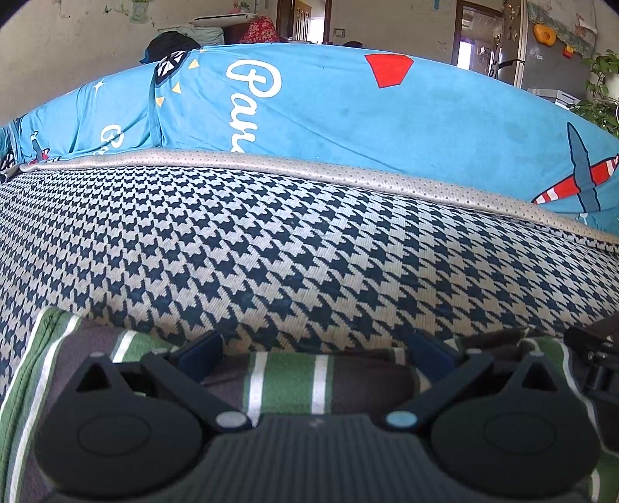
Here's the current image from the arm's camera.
| the spot at (515, 230) depth estimate (mm) | 264 |
| the spot at (137, 209) depth value (mm) | 259 |
| the spot at (376, 356) camera depth (mm) | 134 |
| the spot at (377, 51) camera distance (mm) | 293 |
